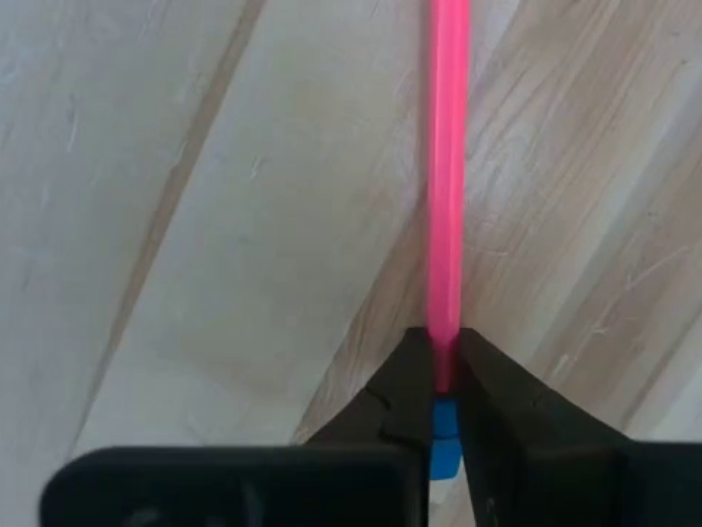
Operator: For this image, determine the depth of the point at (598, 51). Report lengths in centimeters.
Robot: 9.2 cm
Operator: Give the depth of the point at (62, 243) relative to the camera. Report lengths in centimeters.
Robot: 9.9 cm
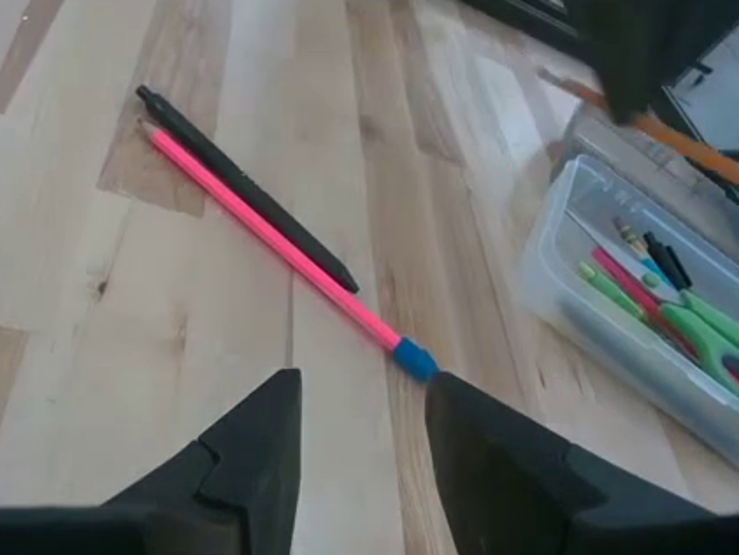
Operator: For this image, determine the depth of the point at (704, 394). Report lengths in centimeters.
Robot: 30.3 cm
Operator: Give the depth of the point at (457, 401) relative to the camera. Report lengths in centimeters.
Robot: 9.1 cm
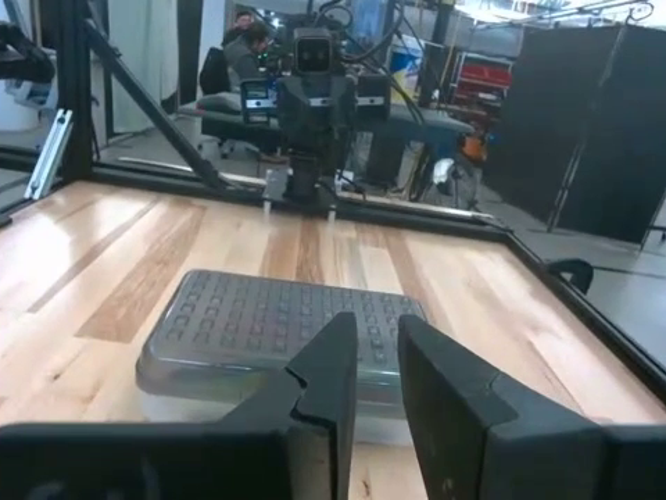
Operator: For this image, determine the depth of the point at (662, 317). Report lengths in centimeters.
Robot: 268.3 cm
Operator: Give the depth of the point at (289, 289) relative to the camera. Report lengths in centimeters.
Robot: 37.4 cm
